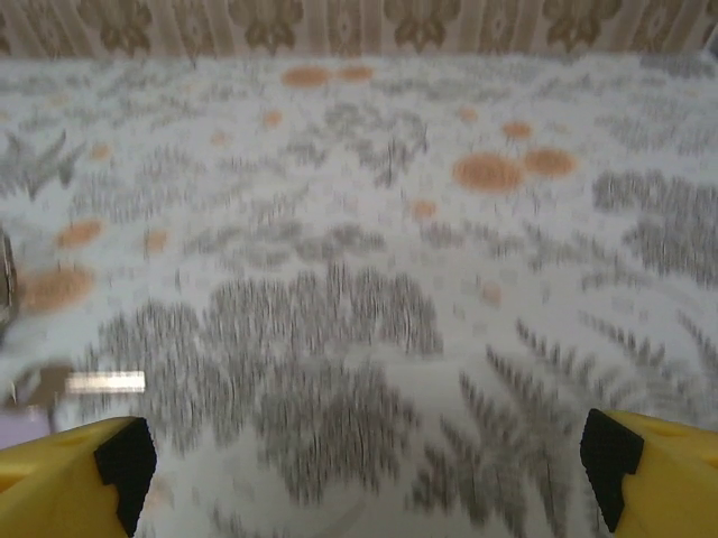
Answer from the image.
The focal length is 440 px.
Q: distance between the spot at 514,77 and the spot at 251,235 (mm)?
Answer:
I'd say 252 mm.
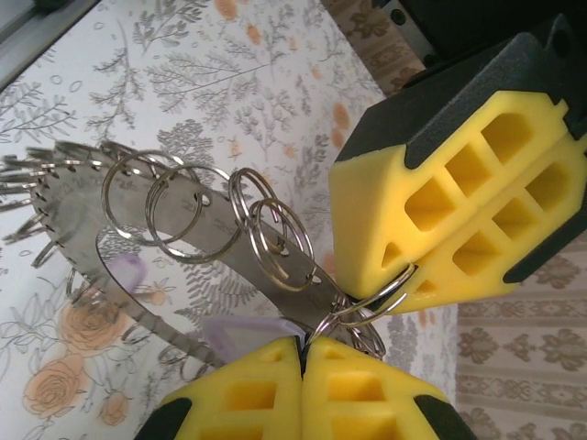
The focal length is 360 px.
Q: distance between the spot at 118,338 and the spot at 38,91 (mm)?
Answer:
I'd say 167 mm.
